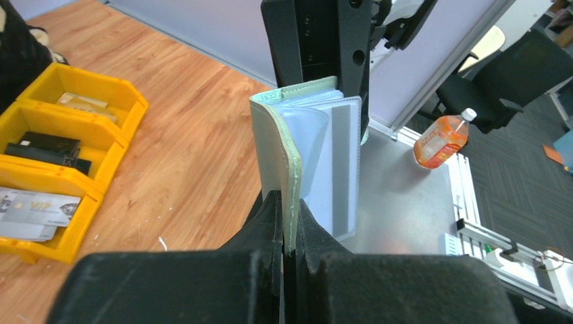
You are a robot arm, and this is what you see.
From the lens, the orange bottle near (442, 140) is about 79.9 centimeters away.
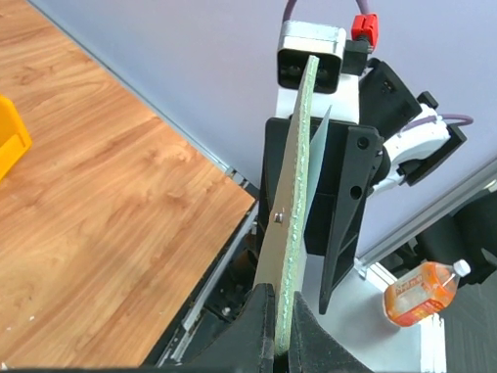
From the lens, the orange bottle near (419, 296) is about 89.3 centimeters away.
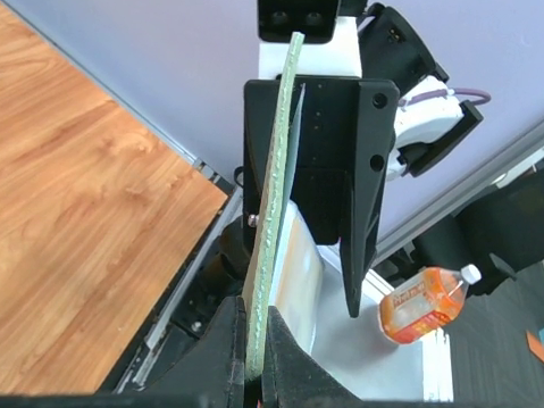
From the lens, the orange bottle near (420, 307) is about 88.4 centimeters away.
